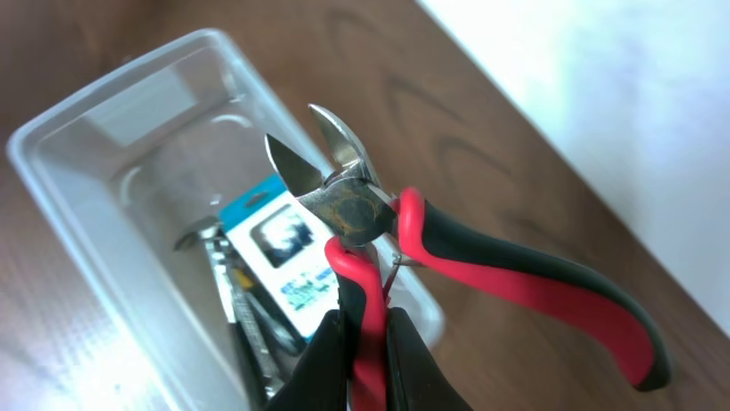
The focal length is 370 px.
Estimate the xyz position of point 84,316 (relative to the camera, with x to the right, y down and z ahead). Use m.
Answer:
(-0.258, 0.105, 0.342)

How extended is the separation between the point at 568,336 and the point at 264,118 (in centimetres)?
39.3

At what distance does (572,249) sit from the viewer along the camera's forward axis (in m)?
0.40

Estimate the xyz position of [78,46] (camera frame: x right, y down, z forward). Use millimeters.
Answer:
(-315, -175, 407)

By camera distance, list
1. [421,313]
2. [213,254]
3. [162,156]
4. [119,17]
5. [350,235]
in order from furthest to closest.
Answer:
[119,17]
[162,156]
[213,254]
[421,313]
[350,235]

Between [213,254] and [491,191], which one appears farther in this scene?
[491,191]

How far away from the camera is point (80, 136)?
1.017ft

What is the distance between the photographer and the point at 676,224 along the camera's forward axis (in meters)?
0.35

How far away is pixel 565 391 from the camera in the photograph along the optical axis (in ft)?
1.19

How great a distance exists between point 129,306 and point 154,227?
0.392 ft

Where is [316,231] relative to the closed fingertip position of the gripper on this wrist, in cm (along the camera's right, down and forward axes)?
(-4.2, -0.9, 25.0)

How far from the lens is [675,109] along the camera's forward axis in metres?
0.29

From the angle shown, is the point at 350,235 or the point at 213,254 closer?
the point at 350,235

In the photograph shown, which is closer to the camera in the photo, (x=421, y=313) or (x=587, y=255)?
(x=421, y=313)

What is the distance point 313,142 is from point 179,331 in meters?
0.23

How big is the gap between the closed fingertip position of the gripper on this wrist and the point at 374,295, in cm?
1.9

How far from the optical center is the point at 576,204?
41.2 centimetres

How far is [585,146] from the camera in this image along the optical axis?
0.38m

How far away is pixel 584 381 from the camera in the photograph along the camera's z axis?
0.37 m

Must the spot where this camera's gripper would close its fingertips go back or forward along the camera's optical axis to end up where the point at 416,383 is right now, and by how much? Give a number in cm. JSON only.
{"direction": "back", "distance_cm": 3.3}

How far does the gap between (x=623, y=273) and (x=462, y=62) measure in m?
0.30

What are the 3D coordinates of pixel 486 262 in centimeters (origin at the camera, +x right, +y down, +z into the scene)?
(2.8, 1.3, 8.3)

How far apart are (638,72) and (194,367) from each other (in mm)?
456

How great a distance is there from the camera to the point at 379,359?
82 millimetres

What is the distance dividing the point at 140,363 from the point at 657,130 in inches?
19.62

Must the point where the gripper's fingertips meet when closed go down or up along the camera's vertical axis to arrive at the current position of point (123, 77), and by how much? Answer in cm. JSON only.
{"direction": "up", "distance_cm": 13.6}

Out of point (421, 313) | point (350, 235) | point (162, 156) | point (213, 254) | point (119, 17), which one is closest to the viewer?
point (350, 235)
